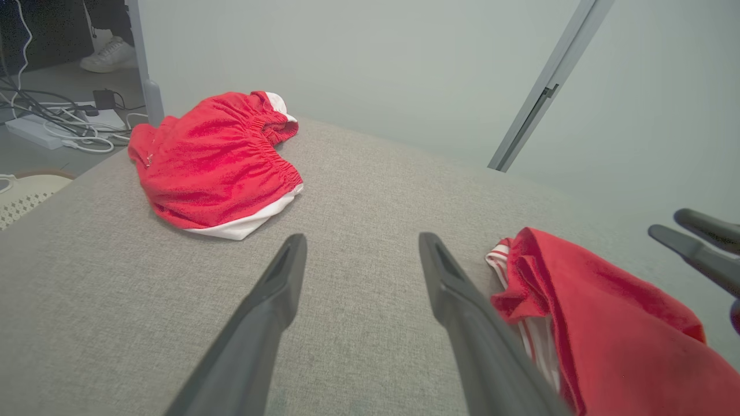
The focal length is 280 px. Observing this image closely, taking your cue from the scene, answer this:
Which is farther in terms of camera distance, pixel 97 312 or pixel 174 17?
pixel 174 17

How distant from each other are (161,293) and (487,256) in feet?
0.909

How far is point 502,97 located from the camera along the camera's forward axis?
692 millimetres

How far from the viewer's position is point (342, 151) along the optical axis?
40.0 centimetres

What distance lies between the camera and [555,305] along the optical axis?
0.668 feet

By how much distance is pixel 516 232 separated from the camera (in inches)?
13.26

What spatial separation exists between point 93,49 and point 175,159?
1.951 m

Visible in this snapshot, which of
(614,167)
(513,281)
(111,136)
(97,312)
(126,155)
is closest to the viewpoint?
(97,312)

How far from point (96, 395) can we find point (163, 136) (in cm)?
23.6

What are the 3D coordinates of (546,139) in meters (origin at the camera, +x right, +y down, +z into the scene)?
(0.477, -0.220, 0.754)

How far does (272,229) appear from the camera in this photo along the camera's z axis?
9.92 inches

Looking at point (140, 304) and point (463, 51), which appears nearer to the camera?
point (140, 304)

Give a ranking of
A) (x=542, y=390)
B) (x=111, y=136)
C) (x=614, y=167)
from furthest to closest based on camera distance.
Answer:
(x=111, y=136) > (x=614, y=167) > (x=542, y=390)

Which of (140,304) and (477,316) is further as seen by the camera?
(140,304)

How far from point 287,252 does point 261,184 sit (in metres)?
0.180

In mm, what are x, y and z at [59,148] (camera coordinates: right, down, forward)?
(-967, -227, 831)

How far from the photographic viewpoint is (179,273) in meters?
0.204

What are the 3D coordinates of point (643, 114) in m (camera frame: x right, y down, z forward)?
(0.697, -0.270, 0.685)

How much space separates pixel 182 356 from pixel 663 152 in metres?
1.117

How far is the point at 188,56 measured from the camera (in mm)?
690

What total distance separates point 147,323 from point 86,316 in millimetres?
38

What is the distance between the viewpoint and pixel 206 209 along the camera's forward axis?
22.5 centimetres

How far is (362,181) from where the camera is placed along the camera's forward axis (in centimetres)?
34.3
